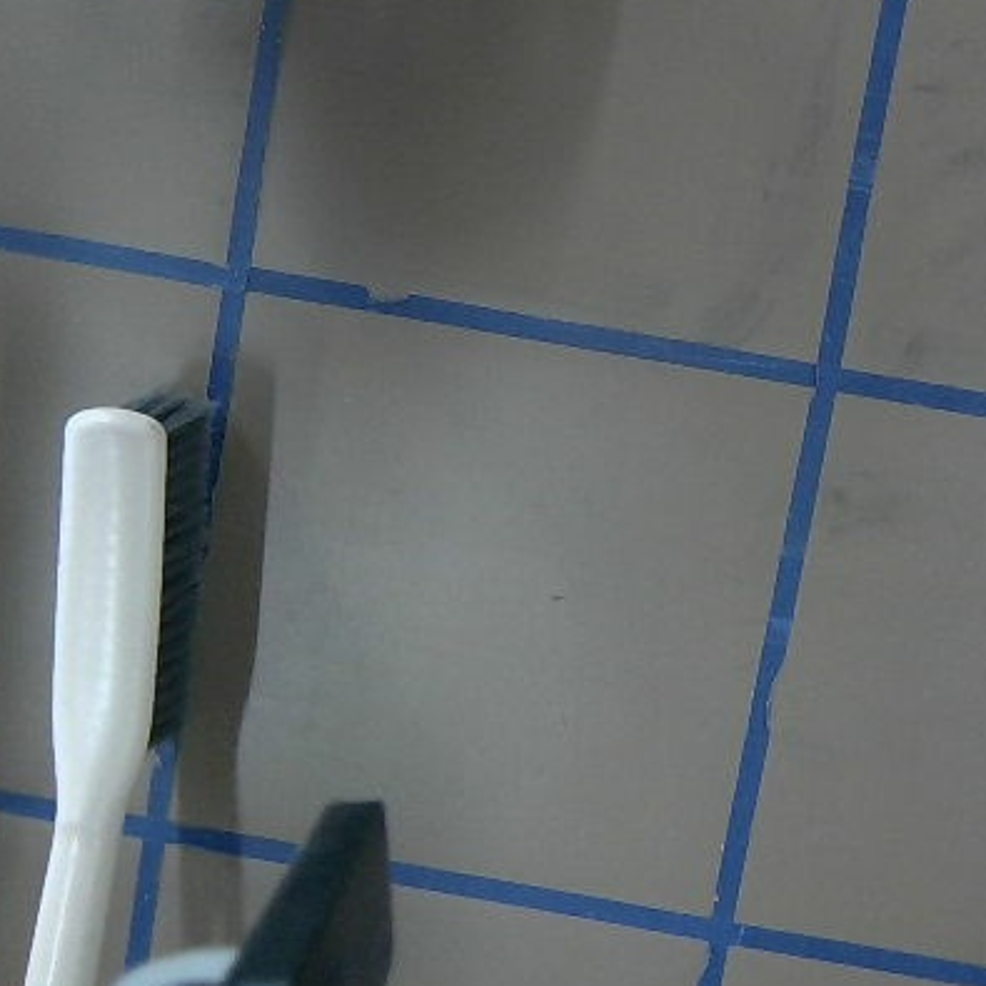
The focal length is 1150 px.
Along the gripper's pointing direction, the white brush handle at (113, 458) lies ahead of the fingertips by 26 cm.
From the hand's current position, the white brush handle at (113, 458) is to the left.
